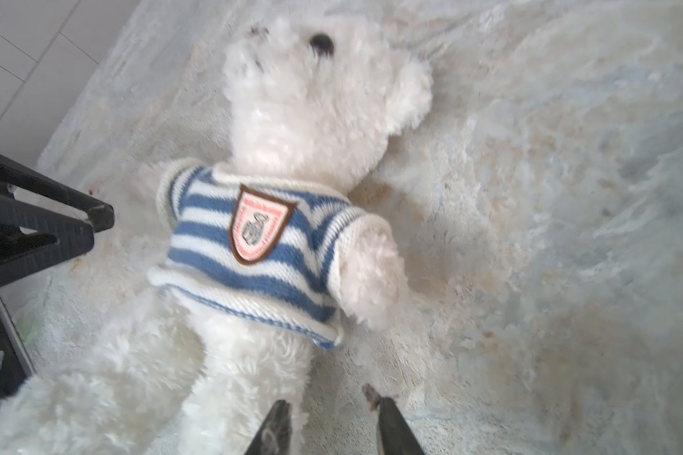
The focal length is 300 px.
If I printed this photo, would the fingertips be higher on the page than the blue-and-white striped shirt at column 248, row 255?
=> nope
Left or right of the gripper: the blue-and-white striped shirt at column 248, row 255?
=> left
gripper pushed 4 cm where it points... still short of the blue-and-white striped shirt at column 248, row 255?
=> yep
